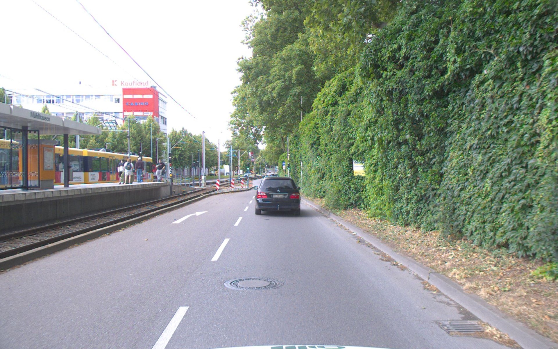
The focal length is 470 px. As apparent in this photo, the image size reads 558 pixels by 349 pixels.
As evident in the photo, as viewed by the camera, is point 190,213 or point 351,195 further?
point 190,213

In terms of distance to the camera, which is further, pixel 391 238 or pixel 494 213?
pixel 391 238

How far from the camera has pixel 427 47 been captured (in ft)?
30.5

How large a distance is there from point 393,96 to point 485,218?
450 centimetres

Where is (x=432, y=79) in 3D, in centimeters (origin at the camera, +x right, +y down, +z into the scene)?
(287, -170, 905)

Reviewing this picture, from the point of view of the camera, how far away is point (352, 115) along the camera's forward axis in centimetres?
1656

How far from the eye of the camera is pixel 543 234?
18.9 ft

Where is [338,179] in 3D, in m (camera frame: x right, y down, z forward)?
(2.17, 0.29, 18.53)

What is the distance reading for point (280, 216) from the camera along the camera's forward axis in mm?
17836

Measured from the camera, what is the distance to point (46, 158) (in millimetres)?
19015

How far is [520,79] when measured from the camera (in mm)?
6903

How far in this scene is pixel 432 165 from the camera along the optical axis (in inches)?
404

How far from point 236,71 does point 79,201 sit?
18.9 metres

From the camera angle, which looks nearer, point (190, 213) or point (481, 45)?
point (481, 45)

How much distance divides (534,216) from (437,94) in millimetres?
3667

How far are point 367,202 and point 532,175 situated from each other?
10.0 metres

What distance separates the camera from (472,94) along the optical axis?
830 centimetres

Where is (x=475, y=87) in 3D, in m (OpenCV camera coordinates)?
(3.35, -1.40, 8.18)

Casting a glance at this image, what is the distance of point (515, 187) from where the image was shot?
6.94m

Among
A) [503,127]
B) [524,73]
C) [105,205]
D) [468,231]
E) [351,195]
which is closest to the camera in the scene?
[524,73]

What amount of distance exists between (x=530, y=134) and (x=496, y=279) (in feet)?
6.63

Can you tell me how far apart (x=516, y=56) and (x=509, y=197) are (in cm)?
200

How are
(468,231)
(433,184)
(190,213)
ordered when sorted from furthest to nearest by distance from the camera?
(190,213)
(433,184)
(468,231)
